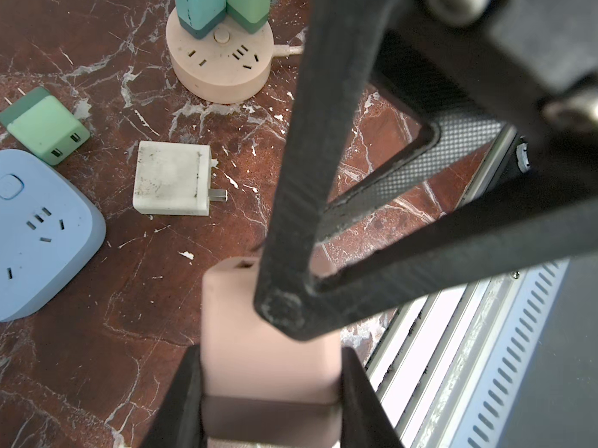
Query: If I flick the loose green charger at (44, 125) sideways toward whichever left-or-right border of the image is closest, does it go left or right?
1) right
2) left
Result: 2) left
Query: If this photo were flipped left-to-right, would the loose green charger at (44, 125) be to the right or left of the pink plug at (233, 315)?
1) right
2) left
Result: 1) right
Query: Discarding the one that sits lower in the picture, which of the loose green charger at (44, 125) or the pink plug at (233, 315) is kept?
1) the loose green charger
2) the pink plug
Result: 1) the loose green charger
